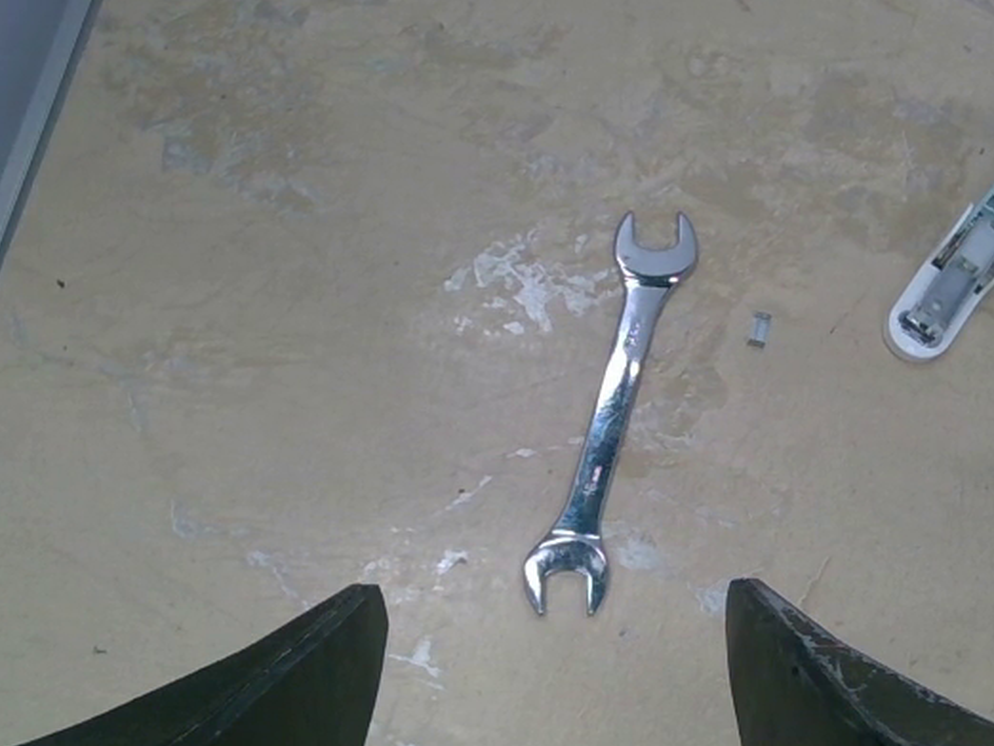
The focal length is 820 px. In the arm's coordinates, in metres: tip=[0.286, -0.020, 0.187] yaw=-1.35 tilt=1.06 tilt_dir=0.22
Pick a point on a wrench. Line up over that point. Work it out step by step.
Wrench: at (566, 550)
Going straight down, the gripper lands at: (573, 624)
Offset right in the picture ≈ -0.003 m
Offset up in the picture ≈ 0.028 m
Picture right, in the arm's axes = (cos(yaw), sin(yaw)) = (cos(-1.35), sin(-1.35)) = (0.219, -0.976)
Picture up, in the arm's axes = (-sin(yaw), cos(yaw)) = (0.976, 0.219)
Move = offset right × picture right + offset up × picture up = -0.003 × (0.219, -0.976) + 0.028 × (0.976, 0.219) = (0.027, 0.009) m
New position = tip + move = (0.286, -0.020) + (0.027, 0.009) = (0.313, -0.011) m
Distance to move = √(0.027² + 0.009²) = 0.028 m
Lined up before the move (within 0.02 m)? 0.028 ≥ 0.02, so no
